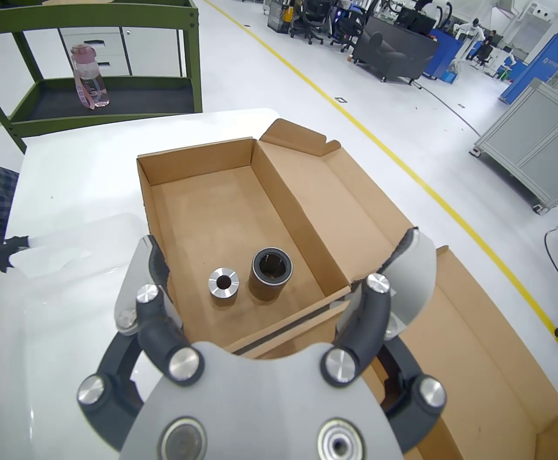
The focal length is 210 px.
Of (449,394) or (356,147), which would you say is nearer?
(449,394)

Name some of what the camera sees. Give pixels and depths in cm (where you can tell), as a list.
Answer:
- pink bottle (90, 78): 71.8 cm
- green shelf cart (104, 44): 128.0 cm
- clear plastic bin (65, 269)
- black cylindrical bushing (270, 273)

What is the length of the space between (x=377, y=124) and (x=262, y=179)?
1901 millimetres

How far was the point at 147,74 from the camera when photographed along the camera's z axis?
5.076ft

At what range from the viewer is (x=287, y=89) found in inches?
76.84

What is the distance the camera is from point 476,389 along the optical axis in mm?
238

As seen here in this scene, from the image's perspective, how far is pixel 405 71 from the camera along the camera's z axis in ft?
8.014

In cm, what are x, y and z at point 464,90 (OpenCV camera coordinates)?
(309.6, -208.3, 299.6)

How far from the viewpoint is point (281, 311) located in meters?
0.294

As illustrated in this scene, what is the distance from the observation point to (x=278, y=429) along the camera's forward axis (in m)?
0.045

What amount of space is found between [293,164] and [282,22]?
3920 millimetres

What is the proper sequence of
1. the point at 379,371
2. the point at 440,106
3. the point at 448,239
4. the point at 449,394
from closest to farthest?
1. the point at 449,394
2. the point at 379,371
3. the point at 448,239
4. the point at 440,106

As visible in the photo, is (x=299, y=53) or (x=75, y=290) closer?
(x=75, y=290)

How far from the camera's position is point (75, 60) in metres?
0.660

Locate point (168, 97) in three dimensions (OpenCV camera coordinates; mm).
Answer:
(-442, -535, 875)

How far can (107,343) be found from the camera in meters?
0.245

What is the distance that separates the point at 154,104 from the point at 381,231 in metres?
0.958

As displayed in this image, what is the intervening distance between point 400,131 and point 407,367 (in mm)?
2272
